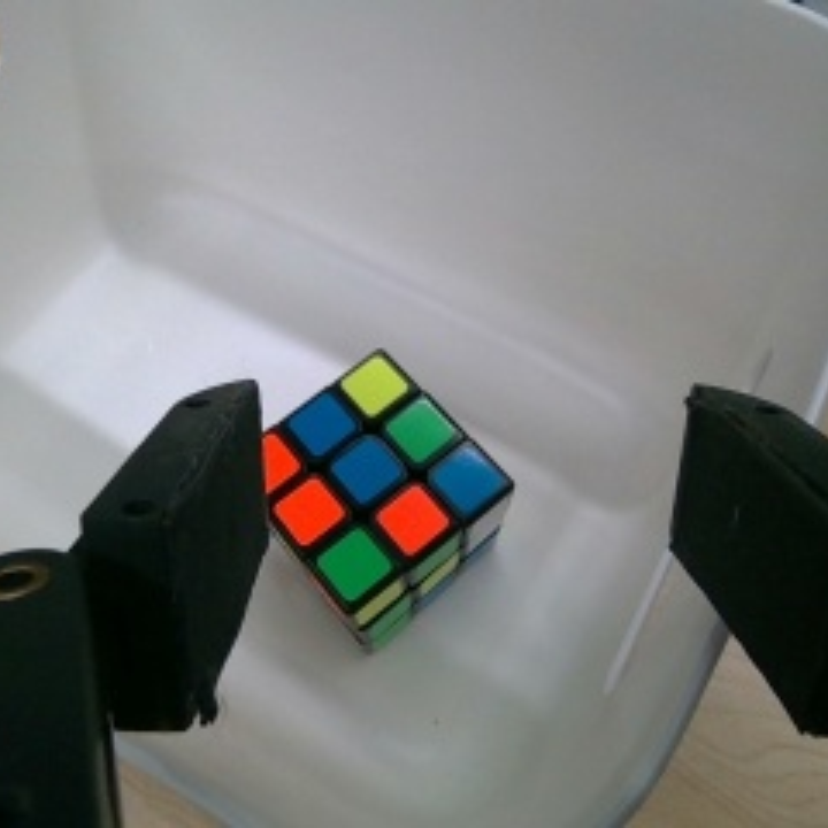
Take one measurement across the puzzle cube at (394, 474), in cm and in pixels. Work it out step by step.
Physical span ≈ 5.7 cm
Edges: (299, 562), (452, 422)
Apparent span = √((452 - 299)² + (562 - 422)²) = 207 px
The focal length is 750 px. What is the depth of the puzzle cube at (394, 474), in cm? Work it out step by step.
Distance from the camera = focal length × physical span / apparent span = 750 × 5.7 / 207 = 20.7 cm
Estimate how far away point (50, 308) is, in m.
0.301
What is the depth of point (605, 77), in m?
0.196
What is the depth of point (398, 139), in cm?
25.3
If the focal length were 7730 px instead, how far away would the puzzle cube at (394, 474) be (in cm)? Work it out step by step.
Distance from the camera = focal length × physical span / apparent span = 7730 × 5.7 / 207 = 212.9 cm
